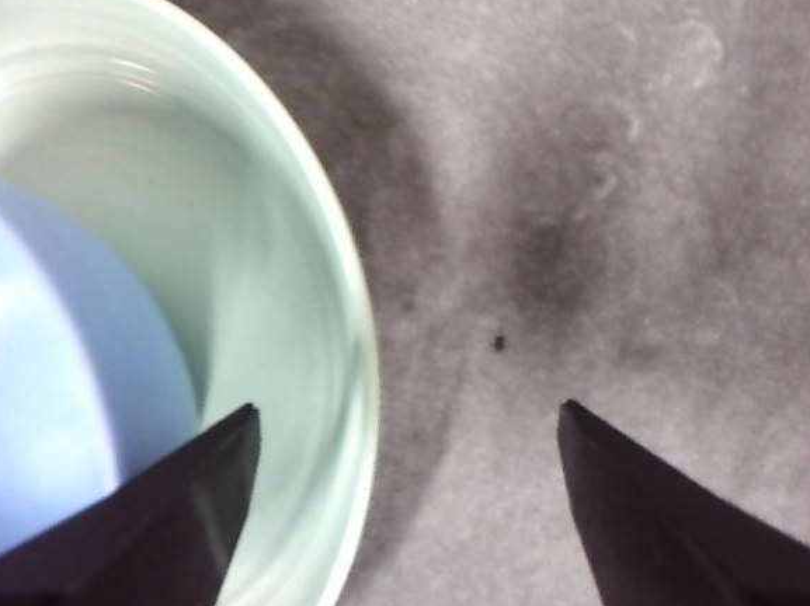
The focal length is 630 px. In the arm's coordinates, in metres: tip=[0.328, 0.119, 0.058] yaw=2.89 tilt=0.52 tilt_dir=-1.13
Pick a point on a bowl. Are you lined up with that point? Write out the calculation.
Bowl: pixel (31, 386)
Going straight down, the gripper lands at: (455, 396)
Gap right in the image ~ -0.120 m
Gap up in the image ~ -0.003 m
Image right, in the arm's axes = (cos(yaw), sin(yaw)) = (cos(2.89), sin(2.89)) = (-0.969, 0.249)
Image up, in the arm's axes = (-sin(yaw), cos(yaw)) = (-0.249, -0.969)
Move = gap right * image right + gap up * image up = -0.120 * (-0.969, 0.249) + (-0.003) * (-0.249, -0.969) = (0.117, -0.027) m
New position = tip + move = (0.328, 0.119) + (0.117, -0.027) = (0.445, 0.092) m
Distance to move = sqrt(0.117**2 + (-0.027)**2) = 0.120 m
Lined up (within 0.02 m)? 0.120 >= 0.02, so no
